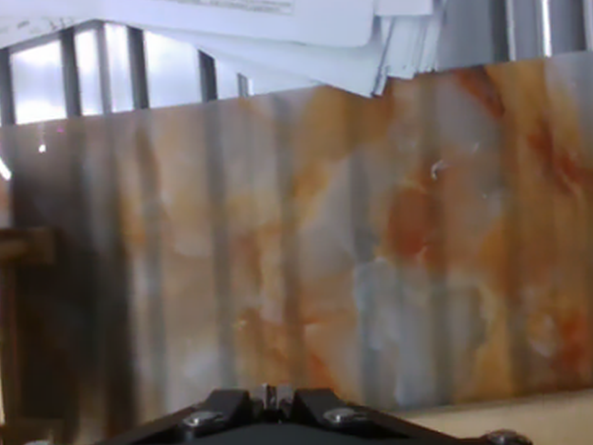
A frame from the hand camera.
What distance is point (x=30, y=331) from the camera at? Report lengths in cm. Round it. Around 43 cm
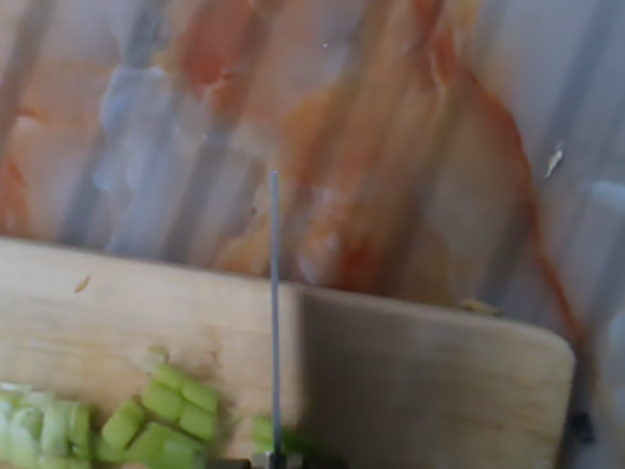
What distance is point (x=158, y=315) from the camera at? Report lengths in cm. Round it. Around 28 cm
